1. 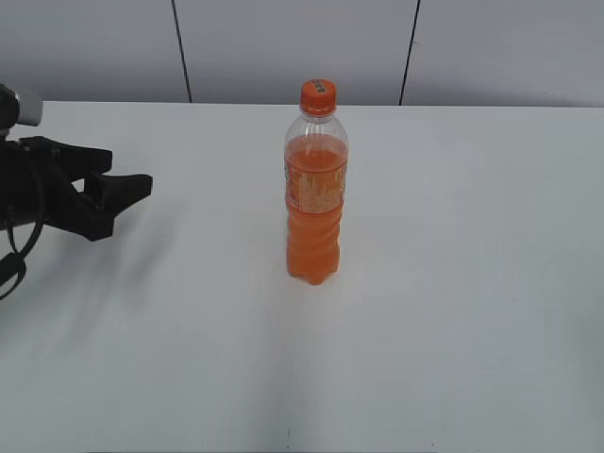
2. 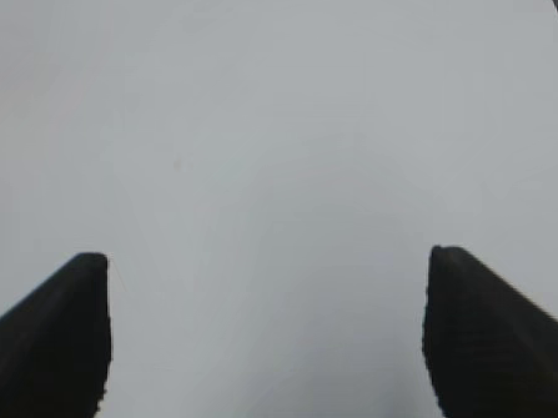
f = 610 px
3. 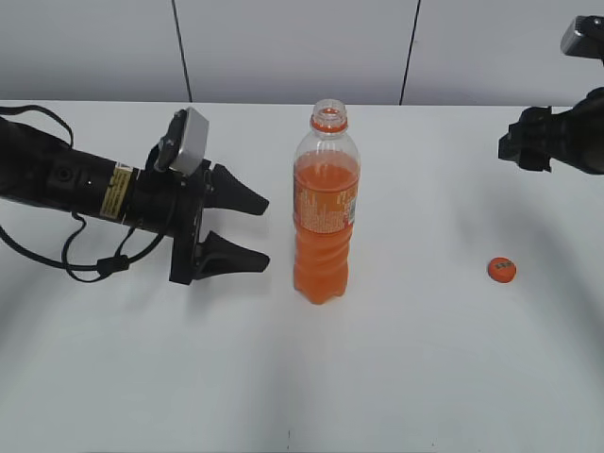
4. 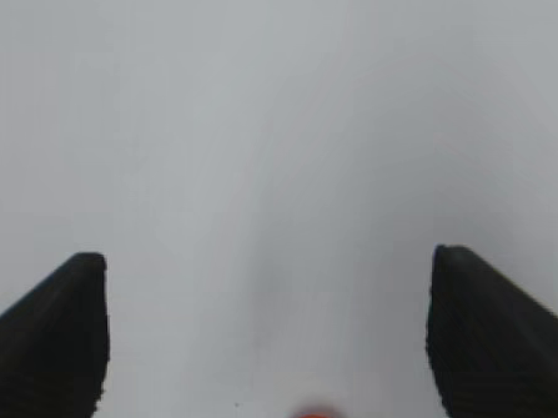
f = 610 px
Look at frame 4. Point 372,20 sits 29.2 centimeters from the camera.
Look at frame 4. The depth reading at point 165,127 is 28.9 centimeters.
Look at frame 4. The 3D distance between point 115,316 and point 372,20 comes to 18.1 centimeters.
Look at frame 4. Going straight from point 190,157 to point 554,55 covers 17.3 centimeters.
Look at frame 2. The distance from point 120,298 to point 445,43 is 32.8 centimeters.
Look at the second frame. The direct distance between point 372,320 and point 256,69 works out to 22.4 centimeters.
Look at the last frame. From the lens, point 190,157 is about 28.4 centimeters away.
